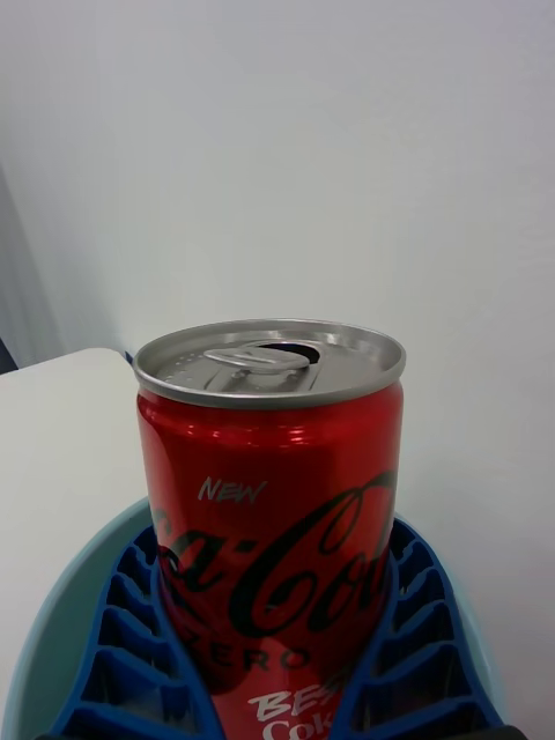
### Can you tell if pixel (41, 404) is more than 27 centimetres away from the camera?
Yes

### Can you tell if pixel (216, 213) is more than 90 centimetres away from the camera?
No

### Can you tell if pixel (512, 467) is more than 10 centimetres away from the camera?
Yes

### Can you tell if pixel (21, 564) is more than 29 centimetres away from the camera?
Yes

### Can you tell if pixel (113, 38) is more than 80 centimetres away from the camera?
No

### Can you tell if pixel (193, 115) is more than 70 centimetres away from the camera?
No

